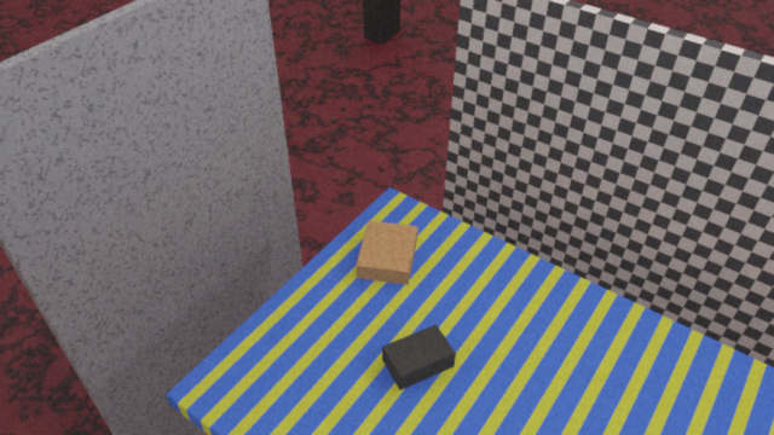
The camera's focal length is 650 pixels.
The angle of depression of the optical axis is 44 deg.
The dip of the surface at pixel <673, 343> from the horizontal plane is 0 deg.
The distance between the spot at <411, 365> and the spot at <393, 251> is 211 mm.
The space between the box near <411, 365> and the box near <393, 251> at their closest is 105 mm.
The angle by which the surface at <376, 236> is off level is 0 deg.
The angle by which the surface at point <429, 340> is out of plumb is 90 deg.
